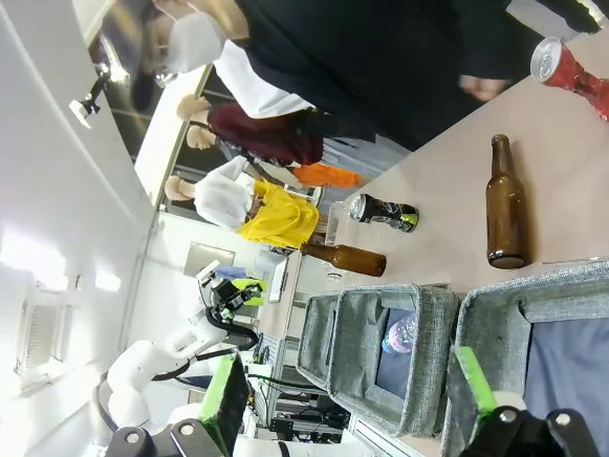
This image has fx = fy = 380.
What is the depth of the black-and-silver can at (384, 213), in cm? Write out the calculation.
Physical size: about 13.7 cm
Opposite edges: (351, 205), (417, 221)
Size in the image = sqrt((417 - 351)^2 + (221 - 205)^2) = 68 px
Depth = focal length * physical size / size in the image = 380 * 13.7 / 68 = 76.6 cm
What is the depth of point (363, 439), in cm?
102.1
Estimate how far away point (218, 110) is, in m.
1.922
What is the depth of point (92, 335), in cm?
330.8
